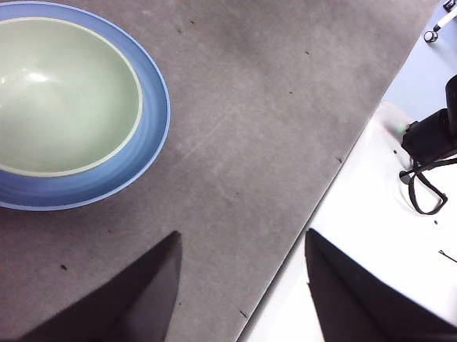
how far ahead of the gripper tips is the bowl at 54,96 along its axis
=> about 207 millimeters
Wrist camera view: which way, up or down, to aim the gripper at the bowl at 54,96?
=> up
Compute the distance from the fingertips to the strap at 439,163.
=> about 418 millimeters
Tell me the sideways distance I'd have to cover to line up with the plate at 148,135.
=> left by 86 millimeters
Ignoring left-right and up-down, how far ahead of the fingers along the gripper's axis is the plate at 148,135?
=> about 194 millimeters
Where does the bowl at 54,96 sit laterally compared with the fingertips?
=> left by 168 millimeters
